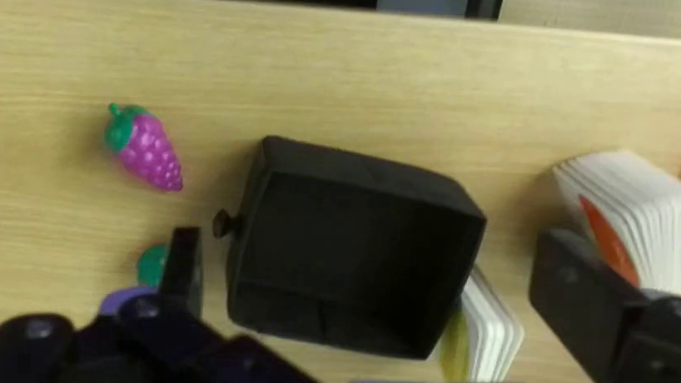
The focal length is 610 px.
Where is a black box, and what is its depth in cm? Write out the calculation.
Location: (370, 173)
Endpoints: (231, 227), (467, 276)
Apparent span = √((467 − 231)² + (276 − 227)²) = 241 px
Actual span ≈ 18.2 cm
Distance = focal length × actual span ÷ apparent span = 610 × 18.2 ÷ 241 = 46.1 cm
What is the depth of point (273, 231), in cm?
50.5
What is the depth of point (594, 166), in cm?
46.3
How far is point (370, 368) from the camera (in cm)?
57.5
